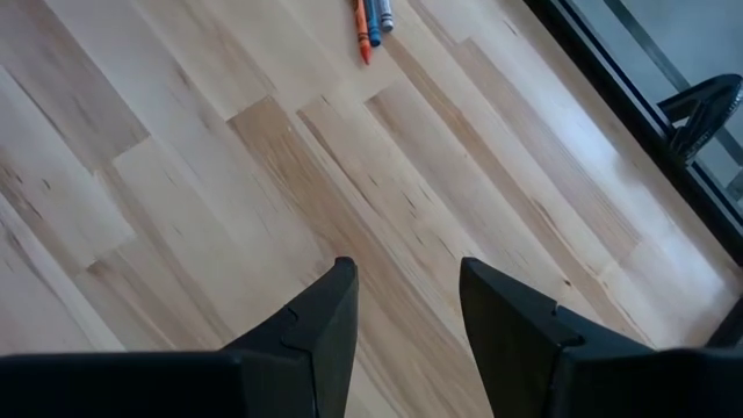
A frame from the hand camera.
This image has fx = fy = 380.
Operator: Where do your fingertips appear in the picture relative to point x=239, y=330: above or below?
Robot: Above
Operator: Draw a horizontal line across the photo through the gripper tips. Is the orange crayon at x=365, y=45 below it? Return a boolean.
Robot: False
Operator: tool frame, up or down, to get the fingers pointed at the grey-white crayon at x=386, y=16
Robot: up
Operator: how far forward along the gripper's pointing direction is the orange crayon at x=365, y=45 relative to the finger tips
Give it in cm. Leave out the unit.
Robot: 21.8
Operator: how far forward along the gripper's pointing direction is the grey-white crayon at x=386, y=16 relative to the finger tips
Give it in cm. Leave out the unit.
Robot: 23.4
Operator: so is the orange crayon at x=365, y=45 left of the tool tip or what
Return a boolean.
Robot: True
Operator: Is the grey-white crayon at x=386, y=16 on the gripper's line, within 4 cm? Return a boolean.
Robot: False
